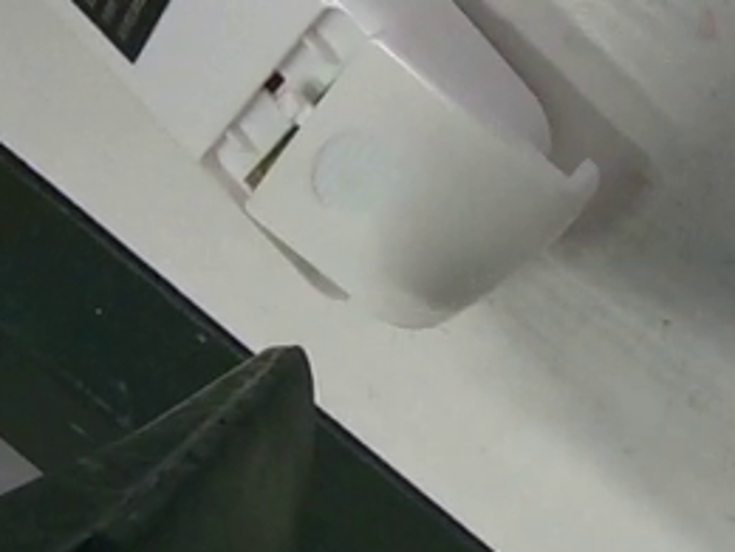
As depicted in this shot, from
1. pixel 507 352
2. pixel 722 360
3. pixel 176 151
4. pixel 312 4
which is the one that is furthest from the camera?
pixel 176 151

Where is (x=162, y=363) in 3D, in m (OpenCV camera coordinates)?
(-0.046, 0.020, 0.269)

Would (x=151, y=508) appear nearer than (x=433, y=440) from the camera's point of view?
Yes

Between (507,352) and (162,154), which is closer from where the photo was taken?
(507,352)

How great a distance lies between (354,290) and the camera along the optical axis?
169 millimetres

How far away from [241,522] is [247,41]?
6.3 cm

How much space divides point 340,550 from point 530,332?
11.2 cm

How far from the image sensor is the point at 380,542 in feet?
0.85

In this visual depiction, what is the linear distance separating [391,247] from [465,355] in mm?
45

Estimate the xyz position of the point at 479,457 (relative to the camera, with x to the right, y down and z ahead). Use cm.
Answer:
(2.2, 3.4, 21.3)

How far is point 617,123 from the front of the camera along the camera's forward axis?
0.14m

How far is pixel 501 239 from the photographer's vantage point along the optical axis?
0.15 meters

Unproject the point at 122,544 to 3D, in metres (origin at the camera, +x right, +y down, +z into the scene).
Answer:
(-0.018, 0.021, 0.091)

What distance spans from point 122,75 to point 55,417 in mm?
171

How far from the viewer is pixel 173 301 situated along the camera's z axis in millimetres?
249

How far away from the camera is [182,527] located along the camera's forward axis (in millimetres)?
104

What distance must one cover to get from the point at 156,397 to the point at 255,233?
0.08 meters

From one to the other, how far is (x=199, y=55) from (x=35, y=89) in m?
0.08

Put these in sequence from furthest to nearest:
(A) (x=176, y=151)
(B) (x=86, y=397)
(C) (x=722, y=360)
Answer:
(B) (x=86, y=397) > (A) (x=176, y=151) > (C) (x=722, y=360)

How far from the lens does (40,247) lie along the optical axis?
10.58 inches

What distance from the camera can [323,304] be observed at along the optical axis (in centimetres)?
21.3

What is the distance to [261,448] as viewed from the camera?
0.431ft

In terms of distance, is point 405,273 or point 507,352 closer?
point 405,273
